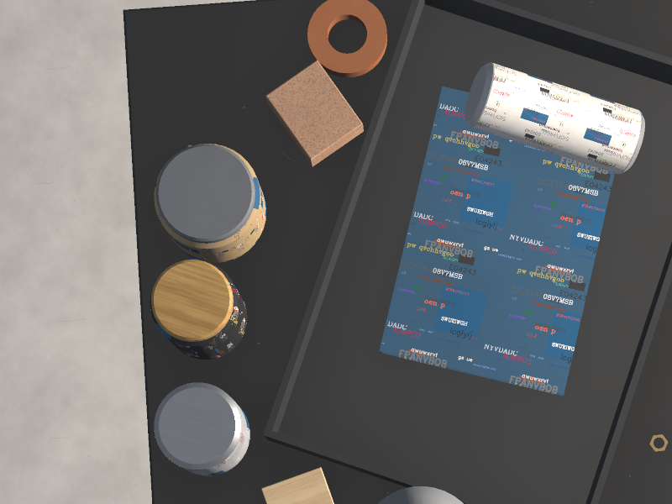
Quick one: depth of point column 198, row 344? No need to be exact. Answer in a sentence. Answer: The z-distance from the camera to point column 198, row 344 is 2.0 meters.
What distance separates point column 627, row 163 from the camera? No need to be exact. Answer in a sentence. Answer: From the lens, point column 627, row 163 is about 2.1 meters away.
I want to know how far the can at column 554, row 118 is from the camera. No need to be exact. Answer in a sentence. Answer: The can at column 554, row 118 appears at a camera distance of 2.1 meters.
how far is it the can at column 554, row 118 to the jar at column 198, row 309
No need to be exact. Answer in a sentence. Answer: The distance from the can at column 554, row 118 to the jar at column 198, row 309 is 0.3 meters.
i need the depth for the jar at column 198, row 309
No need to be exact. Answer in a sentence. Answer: The jar at column 198, row 309 appears at a camera distance of 2.0 meters.
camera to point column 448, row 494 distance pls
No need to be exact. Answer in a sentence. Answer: Point column 448, row 494 is at a depth of 1.9 meters.
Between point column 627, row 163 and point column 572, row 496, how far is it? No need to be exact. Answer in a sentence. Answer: Measured in 3D, the distance from point column 572, row 496 to point column 627, row 163 is 0.3 meters.
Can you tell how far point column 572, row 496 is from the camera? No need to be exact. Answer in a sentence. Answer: In this image, the depth of point column 572, row 496 is roughly 2.2 meters.
